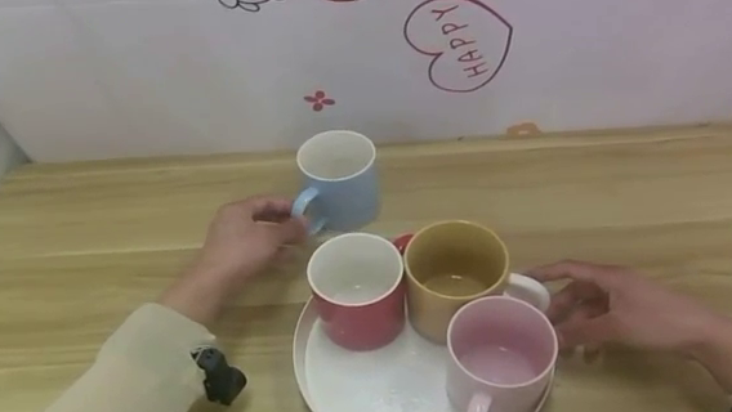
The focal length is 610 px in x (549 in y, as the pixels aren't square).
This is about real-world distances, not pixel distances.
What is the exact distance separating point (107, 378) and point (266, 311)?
196mm

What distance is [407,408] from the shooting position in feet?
1.704

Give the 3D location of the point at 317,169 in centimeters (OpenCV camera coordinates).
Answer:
(-4.9, -4.2, 62.4)

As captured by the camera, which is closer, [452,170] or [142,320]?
[142,320]

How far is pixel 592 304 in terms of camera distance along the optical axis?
1.799 feet

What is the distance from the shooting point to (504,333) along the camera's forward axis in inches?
19.13

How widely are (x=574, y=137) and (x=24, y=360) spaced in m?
0.658

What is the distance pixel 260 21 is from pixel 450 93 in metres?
0.228

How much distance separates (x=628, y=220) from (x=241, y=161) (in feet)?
1.526

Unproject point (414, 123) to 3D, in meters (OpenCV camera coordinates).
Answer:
(0.059, -0.111, 0.736)

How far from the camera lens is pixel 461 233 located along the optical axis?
50.8cm

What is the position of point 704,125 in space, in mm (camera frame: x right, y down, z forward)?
(421, -111, 751)

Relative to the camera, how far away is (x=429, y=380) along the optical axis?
1.772 ft

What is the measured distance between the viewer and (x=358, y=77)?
0.677 meters

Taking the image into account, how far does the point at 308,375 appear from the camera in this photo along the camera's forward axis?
546mm

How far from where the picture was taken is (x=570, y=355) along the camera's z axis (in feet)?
1.837

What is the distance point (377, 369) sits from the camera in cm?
55.1

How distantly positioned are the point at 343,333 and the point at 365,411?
0.242 ft

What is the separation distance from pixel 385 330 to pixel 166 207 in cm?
31.6
